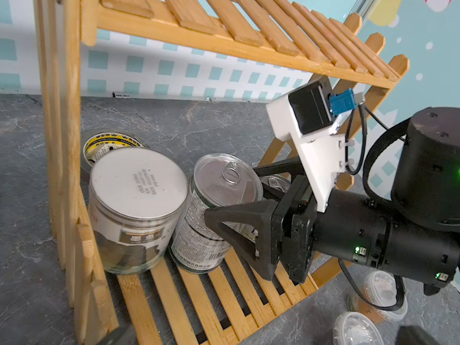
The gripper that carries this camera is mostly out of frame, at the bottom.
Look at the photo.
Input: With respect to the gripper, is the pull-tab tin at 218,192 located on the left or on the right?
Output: Left
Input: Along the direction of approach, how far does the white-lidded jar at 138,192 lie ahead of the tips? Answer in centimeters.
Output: 15.4 centimeters
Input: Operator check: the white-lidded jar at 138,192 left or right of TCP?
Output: Left
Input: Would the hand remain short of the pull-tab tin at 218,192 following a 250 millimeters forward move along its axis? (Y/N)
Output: N
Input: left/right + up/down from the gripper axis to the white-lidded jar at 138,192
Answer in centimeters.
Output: 11.0 centimeters left, 2.2 centimeters down
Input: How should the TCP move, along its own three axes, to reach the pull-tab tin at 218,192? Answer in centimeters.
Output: 4.3 centimeters left, 3.3 centimeters down, 17.6 centimeters forward
